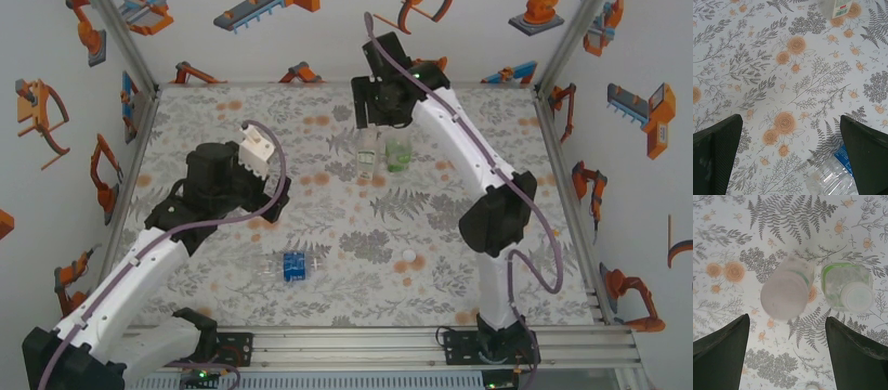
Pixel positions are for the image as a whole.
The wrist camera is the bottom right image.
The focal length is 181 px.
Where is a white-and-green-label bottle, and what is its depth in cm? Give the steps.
Location: (784, 294)
Opposite edges: (768, 280), (808, 298)
Span in the image = √((808 − 768)² + (298 − 280)²) = 44 px
Actual span ≈ 3.6 cm
Distance = focal length × actual span / span in the image = 181 × 3.6 / 44 = 14.8 cm
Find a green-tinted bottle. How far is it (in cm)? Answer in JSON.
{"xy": [846, 287], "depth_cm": 18.8}
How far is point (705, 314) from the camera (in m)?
0.381
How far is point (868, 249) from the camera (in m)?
0.323
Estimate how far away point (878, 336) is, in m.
0.358
